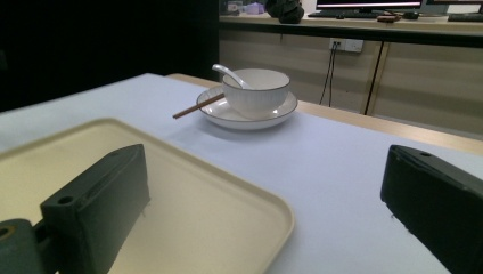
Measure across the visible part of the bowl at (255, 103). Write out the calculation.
Real size ≈ 10.0 cm
Edges: (224, 94), (287, 94)
Apparent size = 287 − 224 = 63 px
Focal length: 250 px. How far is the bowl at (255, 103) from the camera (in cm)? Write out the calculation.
Depth = focal length × real size / apparent size = 250 × 10.0 / 63 = 39.7 cm
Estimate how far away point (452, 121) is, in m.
1.290
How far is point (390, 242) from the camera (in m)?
0.223
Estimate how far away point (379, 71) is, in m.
1.388
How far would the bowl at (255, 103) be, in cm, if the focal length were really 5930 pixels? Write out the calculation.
Depth = focal length × real size / apparent size = 5930 × 10.0 / 63 = 941.3 cm
